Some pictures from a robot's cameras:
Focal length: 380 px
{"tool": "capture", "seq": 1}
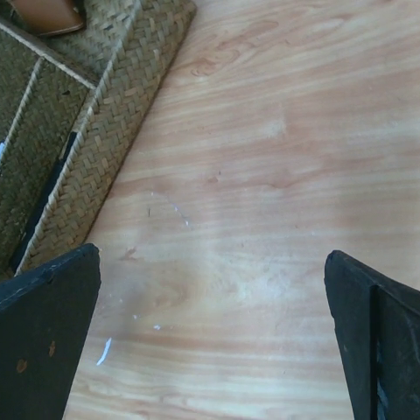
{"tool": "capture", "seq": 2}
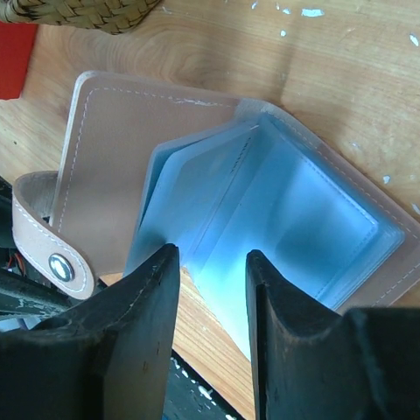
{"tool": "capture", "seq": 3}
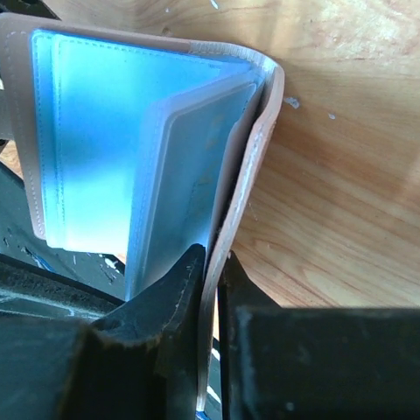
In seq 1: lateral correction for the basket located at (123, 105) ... Left
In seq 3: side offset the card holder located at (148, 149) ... Left 0.016 meters
